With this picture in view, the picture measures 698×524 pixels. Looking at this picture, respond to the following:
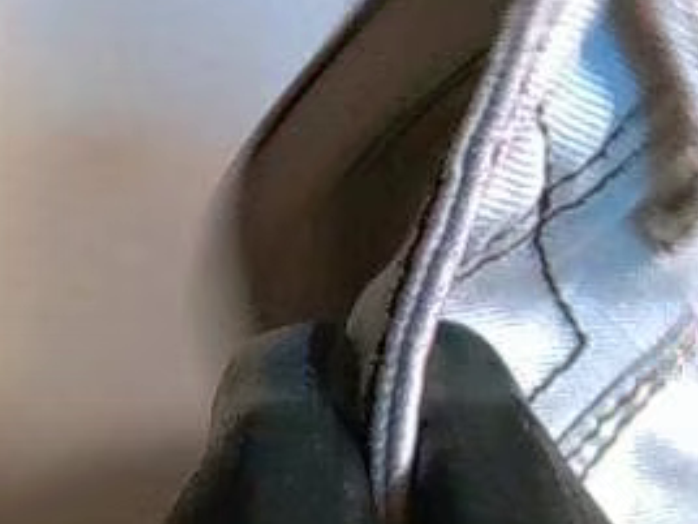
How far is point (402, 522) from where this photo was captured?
0.068 meters

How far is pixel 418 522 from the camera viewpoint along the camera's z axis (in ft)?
0.219

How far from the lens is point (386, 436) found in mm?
71

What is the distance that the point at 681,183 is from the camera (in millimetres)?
105

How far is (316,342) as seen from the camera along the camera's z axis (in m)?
0.081

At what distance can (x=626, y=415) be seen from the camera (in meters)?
0.118

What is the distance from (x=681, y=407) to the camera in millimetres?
123
